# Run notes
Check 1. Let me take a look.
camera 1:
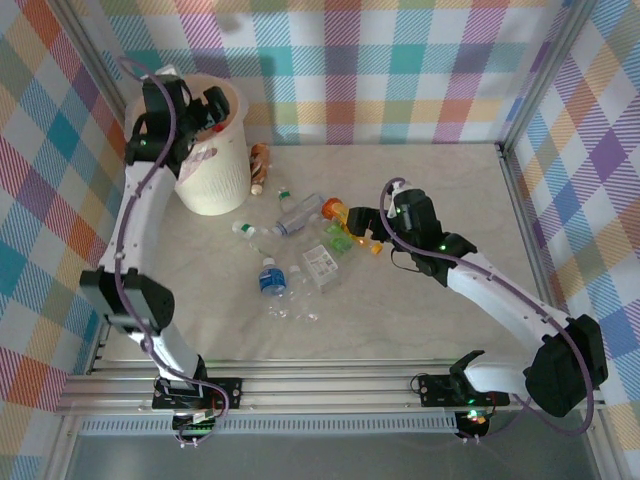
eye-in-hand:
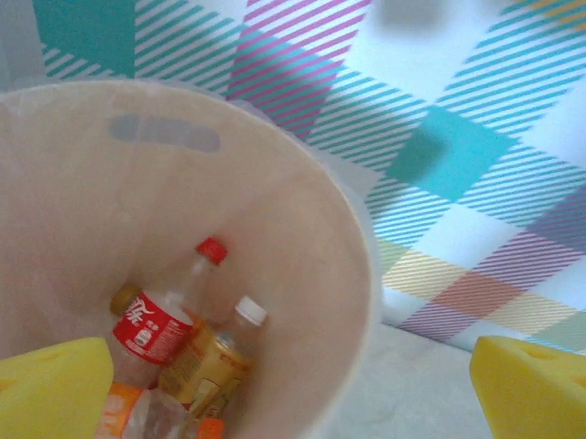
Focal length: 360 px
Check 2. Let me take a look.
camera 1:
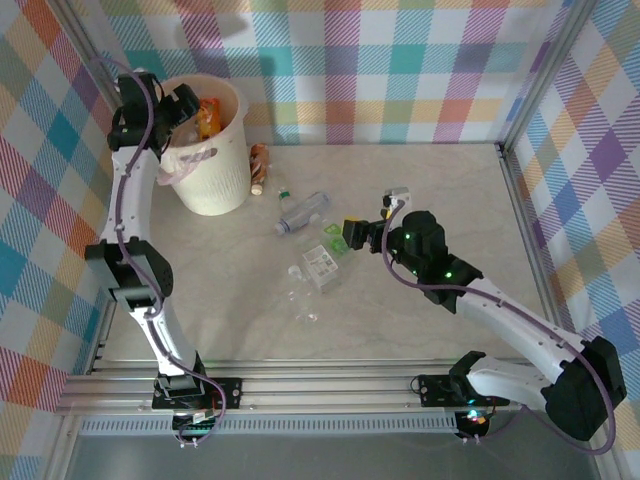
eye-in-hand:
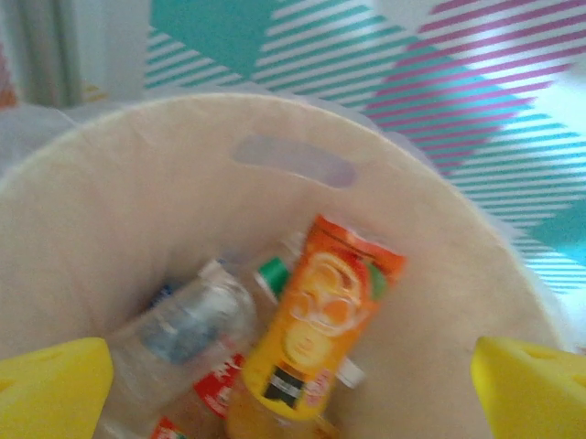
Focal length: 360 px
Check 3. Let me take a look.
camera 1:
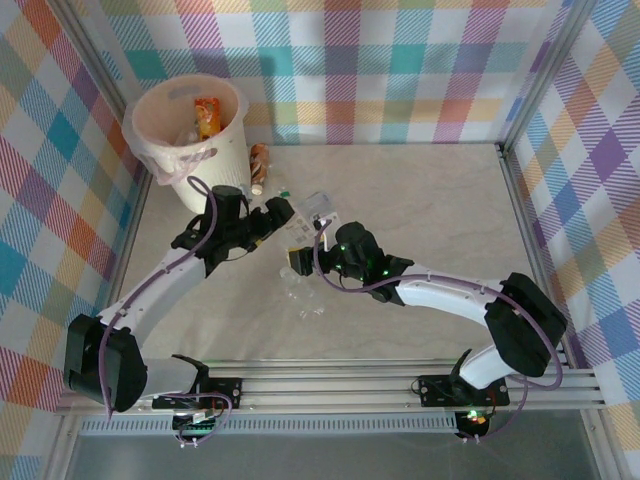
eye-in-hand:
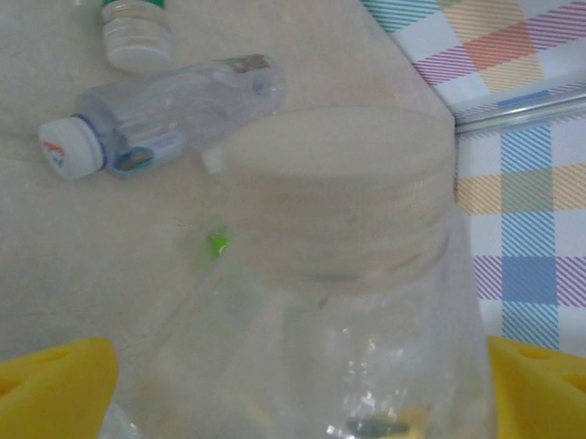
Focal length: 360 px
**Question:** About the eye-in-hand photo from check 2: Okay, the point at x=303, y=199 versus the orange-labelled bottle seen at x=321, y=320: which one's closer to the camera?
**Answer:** The orange-labelled bottle seen at x=321, y=320.

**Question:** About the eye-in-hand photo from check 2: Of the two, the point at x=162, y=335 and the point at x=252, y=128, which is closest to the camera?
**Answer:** The point at x=252, y=128.

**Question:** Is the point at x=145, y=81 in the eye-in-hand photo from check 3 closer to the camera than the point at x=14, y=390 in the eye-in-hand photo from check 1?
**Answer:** No.

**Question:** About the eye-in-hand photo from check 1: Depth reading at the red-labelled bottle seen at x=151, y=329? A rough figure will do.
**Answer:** 329 millimetres.

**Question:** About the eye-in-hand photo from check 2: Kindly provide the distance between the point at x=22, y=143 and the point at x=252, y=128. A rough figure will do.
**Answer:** 111 millimetres.

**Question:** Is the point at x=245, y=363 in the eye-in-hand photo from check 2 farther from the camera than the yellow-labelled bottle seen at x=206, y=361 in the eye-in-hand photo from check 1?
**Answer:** No.

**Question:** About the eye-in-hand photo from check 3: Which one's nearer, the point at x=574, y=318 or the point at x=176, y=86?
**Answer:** The point at x=176, y=86.

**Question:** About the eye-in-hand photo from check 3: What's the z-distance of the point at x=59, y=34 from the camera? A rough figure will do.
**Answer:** 222 millimetres.

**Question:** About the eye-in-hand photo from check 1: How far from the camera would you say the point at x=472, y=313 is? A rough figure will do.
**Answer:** 524 millimetres.

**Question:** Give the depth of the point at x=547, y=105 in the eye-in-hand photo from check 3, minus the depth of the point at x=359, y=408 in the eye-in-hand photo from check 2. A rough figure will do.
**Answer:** 389 millimetres.

